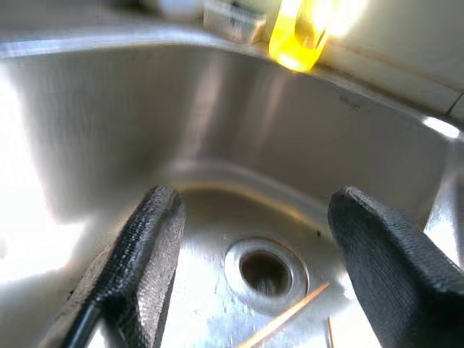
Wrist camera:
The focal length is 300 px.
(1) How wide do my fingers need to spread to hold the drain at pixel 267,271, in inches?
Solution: 3.8
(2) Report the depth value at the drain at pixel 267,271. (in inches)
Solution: 14.4
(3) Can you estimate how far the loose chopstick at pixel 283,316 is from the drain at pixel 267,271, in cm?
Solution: 5.7
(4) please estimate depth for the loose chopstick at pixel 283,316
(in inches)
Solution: 12.7
